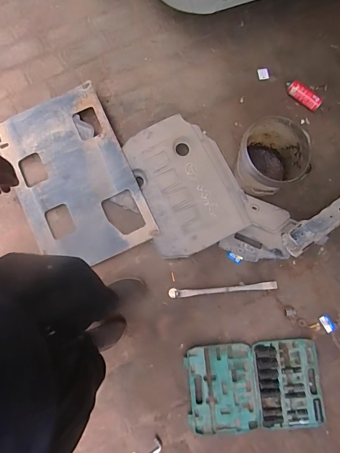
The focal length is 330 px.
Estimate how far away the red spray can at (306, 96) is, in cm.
142.6
